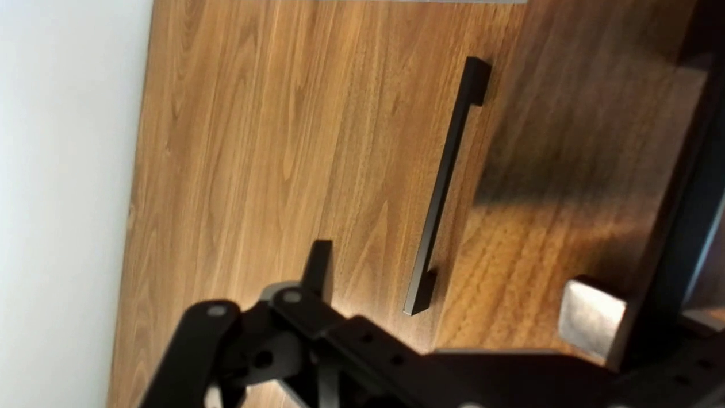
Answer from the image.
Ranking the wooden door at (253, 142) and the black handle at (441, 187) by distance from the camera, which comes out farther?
The wooden door
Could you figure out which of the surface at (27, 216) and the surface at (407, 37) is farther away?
The surface at (27, 216)
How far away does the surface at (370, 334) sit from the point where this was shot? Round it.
4 inches
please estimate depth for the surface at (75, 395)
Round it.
27 inches
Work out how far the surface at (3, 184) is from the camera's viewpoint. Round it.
21 inches
